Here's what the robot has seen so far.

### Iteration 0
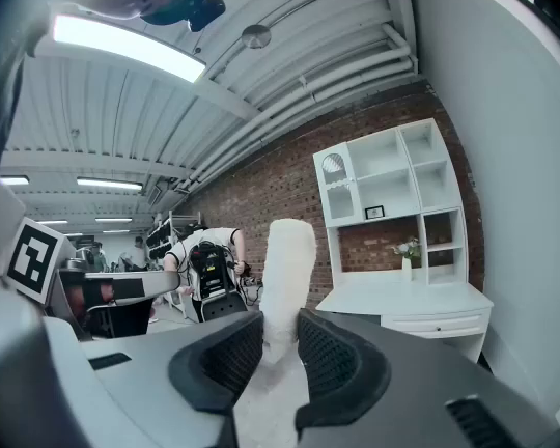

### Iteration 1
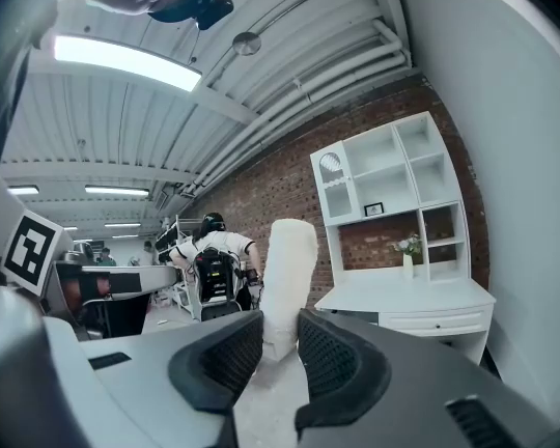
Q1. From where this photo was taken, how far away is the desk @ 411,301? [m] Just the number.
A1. 0.64

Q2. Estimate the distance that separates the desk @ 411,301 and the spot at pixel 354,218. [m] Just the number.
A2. 0.65

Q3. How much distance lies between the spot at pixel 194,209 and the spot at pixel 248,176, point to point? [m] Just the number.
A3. 2.11

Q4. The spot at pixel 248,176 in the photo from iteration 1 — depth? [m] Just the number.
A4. 2.33

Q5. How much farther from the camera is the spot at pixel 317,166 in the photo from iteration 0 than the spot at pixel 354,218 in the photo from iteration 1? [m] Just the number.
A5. 0.19

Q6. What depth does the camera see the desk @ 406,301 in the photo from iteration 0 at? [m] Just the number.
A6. 0.71

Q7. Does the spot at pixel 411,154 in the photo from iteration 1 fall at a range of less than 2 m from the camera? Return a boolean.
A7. true

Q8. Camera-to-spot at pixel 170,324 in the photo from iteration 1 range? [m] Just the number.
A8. 2.11

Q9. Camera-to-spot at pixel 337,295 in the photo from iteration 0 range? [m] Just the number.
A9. 1.02

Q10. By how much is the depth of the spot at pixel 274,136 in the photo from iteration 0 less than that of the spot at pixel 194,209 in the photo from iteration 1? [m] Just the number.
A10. 1.67

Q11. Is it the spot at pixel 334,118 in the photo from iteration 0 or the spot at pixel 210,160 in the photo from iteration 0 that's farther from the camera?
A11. spot at pixel 210,160 in the photo from iteration 0

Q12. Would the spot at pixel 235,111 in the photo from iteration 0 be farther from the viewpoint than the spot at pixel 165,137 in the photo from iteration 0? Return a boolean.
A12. false

